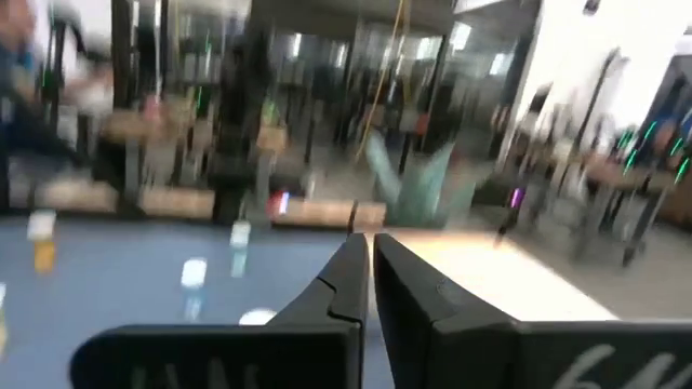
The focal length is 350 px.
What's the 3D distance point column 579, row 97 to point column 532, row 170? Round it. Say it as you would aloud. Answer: Ninety-three centimetres.
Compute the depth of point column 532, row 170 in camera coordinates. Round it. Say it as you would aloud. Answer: Three hundred fifty-five centimetres.
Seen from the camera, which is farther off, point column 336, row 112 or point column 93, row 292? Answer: Point column 336, row 112.
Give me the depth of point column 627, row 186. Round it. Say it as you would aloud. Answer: Two hundred ninety-four centimetres.
